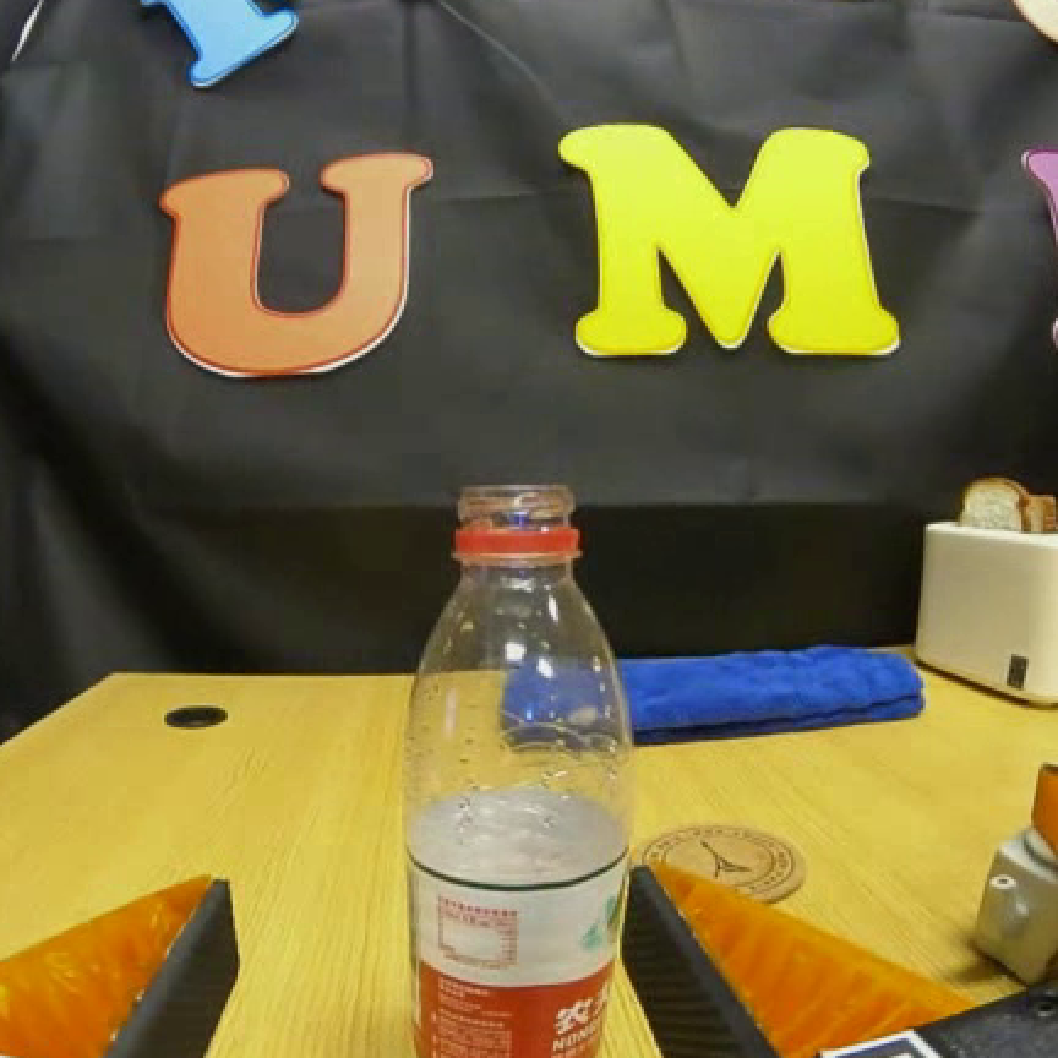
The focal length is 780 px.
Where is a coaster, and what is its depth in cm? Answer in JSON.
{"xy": [728, 853], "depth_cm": 34.4}
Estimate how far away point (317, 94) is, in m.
0.74
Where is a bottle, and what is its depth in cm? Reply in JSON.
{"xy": [522, 780], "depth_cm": 15.9}
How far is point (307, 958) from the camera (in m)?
0.28
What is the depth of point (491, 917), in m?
0.16
